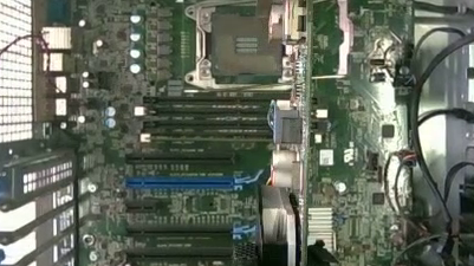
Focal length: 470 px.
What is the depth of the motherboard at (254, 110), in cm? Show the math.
True span ≈ 28.6 cm
Endpoints: (60, 127), (400, 99)
Span in pixels = √((400 - 60)² + (127 - 99)²) = 341 px
Depth = focal length · true span / span in pixels = 470 · 28.6 / 341 = 39.4 cm
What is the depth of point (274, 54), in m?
0.390
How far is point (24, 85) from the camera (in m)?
0.339
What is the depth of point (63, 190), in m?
0.364
